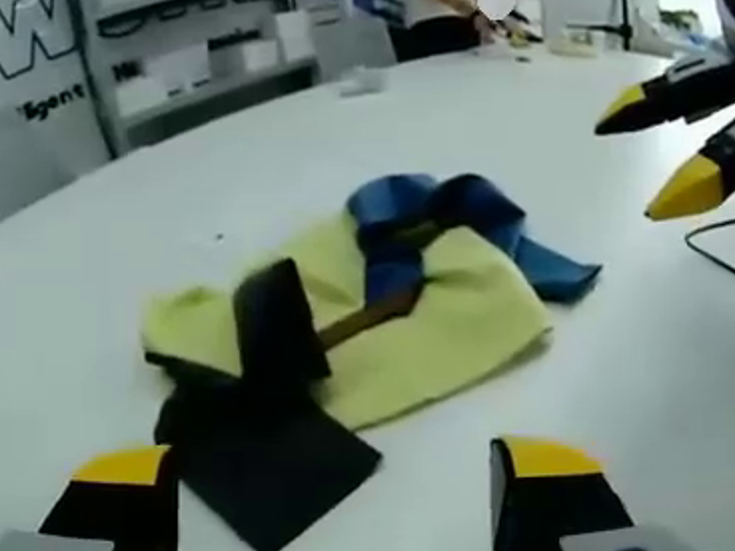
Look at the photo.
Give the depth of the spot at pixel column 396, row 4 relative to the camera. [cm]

I'd say 317.5 cm.

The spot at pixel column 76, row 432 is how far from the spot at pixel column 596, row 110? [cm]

Looks like 91.4 cm.

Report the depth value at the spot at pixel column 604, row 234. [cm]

Roughly 36.8 cm.

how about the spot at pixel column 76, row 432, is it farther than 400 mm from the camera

no

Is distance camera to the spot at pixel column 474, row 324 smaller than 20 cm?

no

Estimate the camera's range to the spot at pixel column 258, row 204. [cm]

Depth: 51.1 cm.

